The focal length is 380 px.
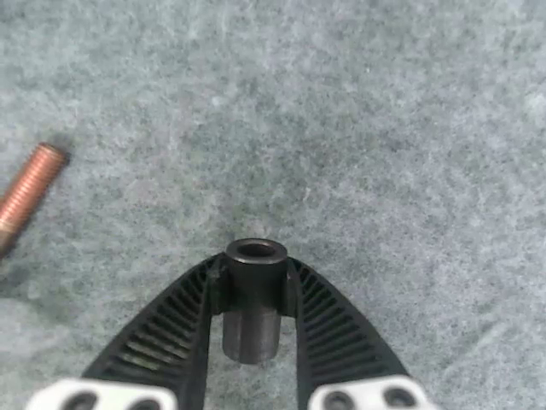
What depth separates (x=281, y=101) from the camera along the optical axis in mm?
134

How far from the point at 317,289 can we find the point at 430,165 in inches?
2.51

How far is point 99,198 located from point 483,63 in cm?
14.3

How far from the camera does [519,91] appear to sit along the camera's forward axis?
0.139 m

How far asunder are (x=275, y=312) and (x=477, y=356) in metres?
0.082

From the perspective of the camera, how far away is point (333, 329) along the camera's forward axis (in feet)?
0.314

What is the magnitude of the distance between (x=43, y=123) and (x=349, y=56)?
107mm

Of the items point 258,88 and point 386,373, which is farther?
point 258,88

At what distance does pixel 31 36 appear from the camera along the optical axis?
0.128 meters

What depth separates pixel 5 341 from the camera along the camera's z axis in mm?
131

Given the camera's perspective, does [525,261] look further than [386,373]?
Yes

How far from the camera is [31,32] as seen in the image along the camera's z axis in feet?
0.420

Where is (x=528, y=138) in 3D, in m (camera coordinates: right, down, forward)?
(0.090, -0.024, 0.140)

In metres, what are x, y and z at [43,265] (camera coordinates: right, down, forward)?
(-0.081, 0.020, 0.132)

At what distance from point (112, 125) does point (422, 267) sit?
4.74 inches

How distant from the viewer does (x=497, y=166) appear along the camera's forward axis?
140 millimetres

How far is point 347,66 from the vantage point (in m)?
0.134

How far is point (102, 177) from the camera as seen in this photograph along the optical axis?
0.132 metres

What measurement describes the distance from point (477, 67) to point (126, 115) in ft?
0.406

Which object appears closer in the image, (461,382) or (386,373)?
(386,373)

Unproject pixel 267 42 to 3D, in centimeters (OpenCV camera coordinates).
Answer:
(-0.5, -5.6, 13.2)
